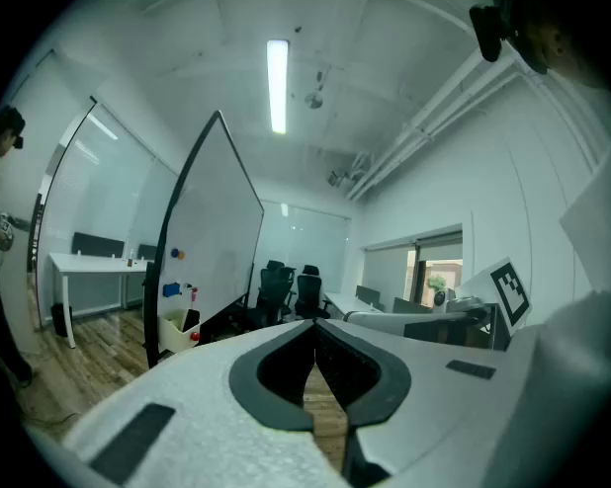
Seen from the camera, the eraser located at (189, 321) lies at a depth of 41 cm.
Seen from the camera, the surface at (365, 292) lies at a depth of 237 cm.
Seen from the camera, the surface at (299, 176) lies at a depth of 318 cm.
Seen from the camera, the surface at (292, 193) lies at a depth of 313 cm.
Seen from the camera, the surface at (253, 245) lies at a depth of 143 cm.
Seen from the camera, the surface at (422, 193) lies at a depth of 165 cm.
